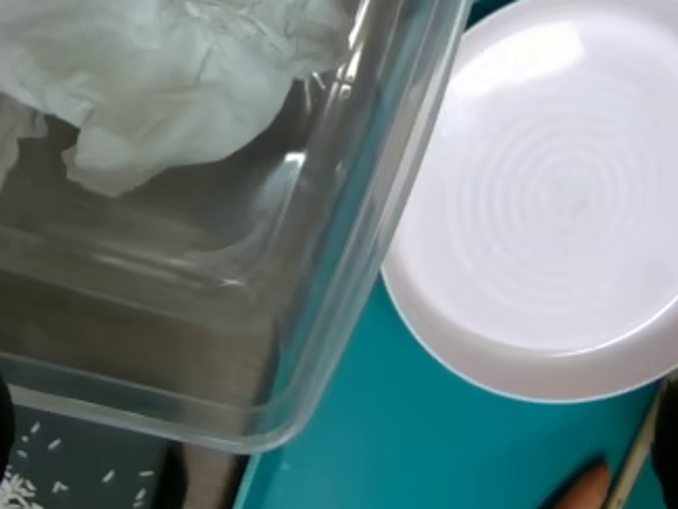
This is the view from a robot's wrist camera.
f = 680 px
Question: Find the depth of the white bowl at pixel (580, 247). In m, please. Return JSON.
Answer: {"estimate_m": 0.313}

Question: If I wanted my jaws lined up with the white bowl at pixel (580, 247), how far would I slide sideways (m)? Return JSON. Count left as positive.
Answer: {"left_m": -0.113}

